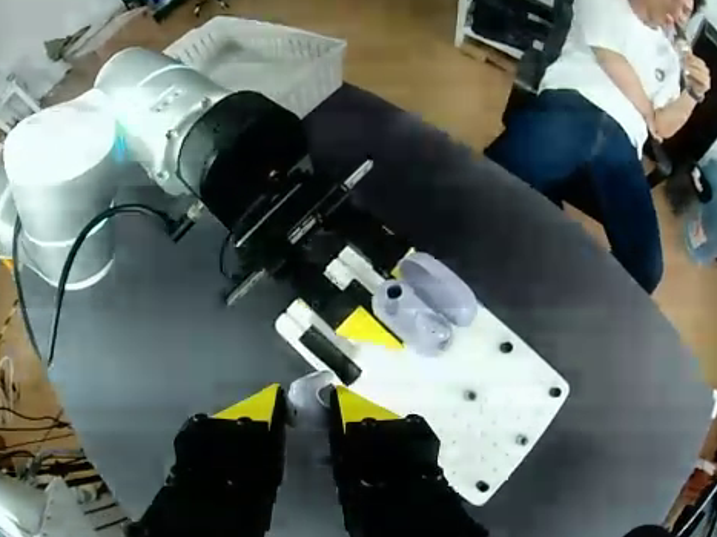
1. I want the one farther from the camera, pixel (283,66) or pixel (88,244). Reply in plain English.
Pixel (283,66) is more distant.
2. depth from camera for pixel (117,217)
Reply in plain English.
0.394 m, roughly.
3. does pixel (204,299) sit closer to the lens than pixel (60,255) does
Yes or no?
No.
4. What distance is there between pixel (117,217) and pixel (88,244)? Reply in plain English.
Looks like 0.239 m.
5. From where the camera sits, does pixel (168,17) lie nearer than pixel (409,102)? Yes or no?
No.
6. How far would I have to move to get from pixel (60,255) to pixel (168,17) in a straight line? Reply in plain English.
They're about 3.582 m apart.
